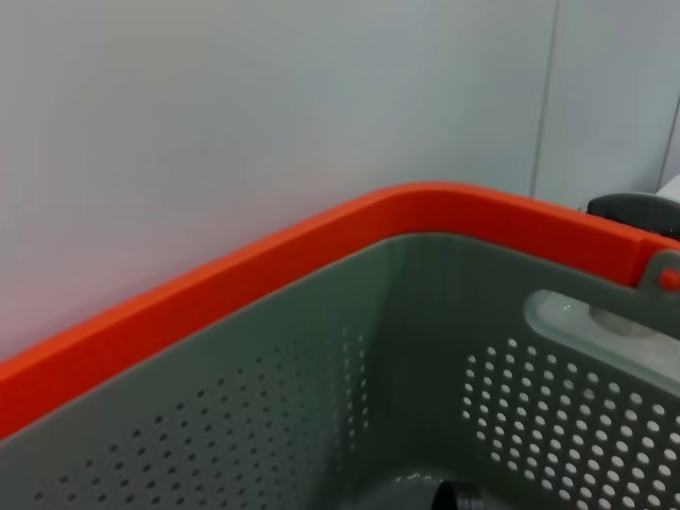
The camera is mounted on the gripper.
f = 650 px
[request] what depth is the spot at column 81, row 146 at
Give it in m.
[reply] Maybe 0.215 meters.
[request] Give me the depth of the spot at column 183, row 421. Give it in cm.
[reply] It's roughly 27.5 centimeters from the lens.
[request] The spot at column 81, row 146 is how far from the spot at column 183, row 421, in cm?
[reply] Roughly 12.3 centimeters in a straight line.
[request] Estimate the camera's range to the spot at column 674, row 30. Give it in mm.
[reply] The spot at column 674, row 30 sits about 608 millimeters away.
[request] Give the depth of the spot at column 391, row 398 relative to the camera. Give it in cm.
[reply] Depth: 36.7 centimeters.
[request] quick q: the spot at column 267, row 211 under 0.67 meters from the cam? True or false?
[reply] true
